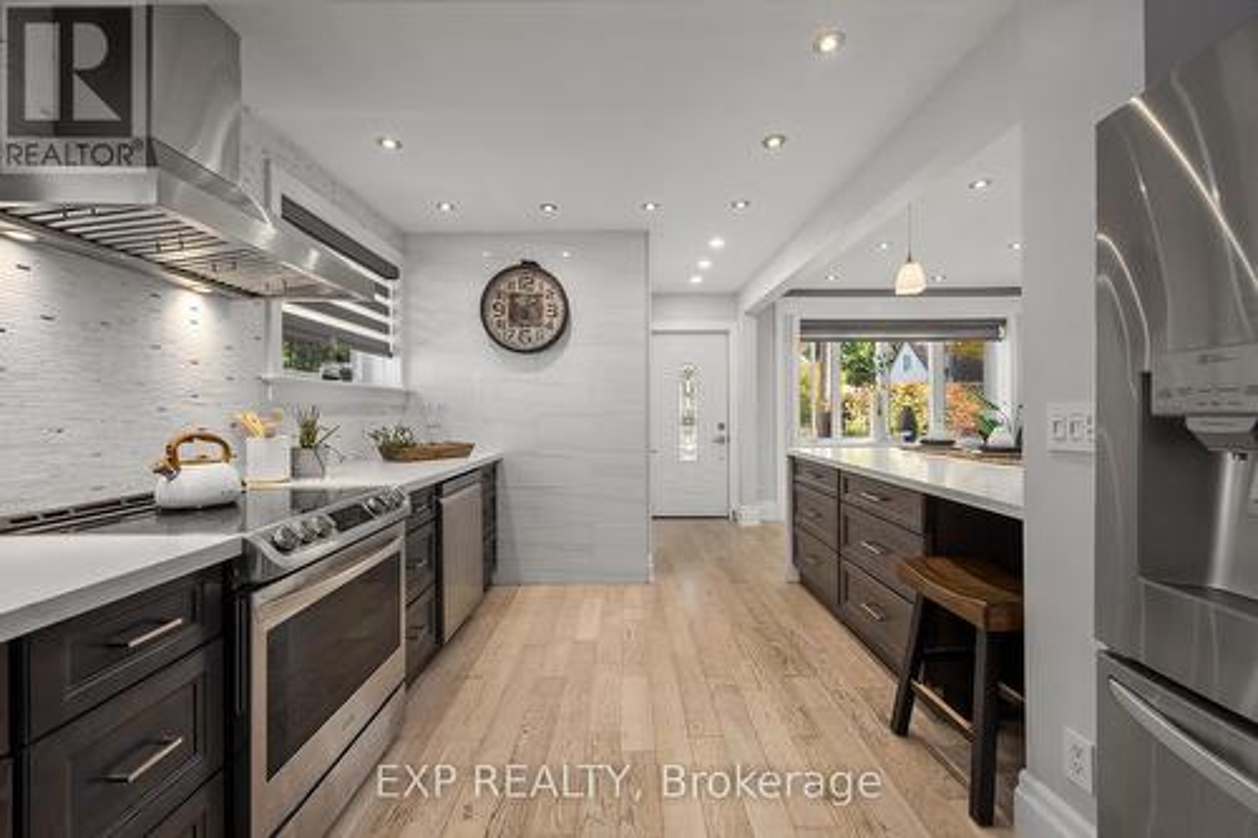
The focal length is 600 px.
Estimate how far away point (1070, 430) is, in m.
1.455
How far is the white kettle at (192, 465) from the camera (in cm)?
164.2
